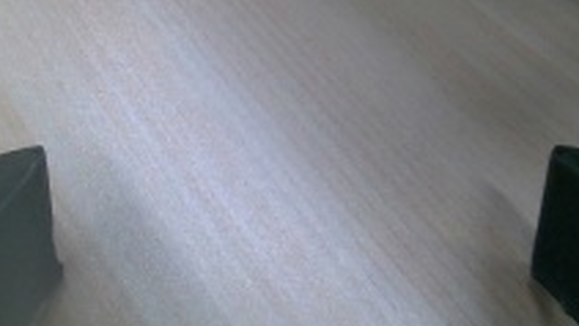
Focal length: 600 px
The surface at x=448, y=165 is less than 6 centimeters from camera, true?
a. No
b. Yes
a. No
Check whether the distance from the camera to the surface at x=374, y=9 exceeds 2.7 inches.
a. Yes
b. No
a. Yes
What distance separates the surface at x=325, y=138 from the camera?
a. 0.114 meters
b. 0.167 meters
a. 0.114 meters
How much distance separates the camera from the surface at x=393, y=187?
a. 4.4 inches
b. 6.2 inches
a. 4.4 inches
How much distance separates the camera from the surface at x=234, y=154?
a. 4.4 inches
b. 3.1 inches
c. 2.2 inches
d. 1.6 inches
a. 4.4 inches
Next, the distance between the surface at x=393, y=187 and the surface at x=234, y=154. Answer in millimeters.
30 millimeters
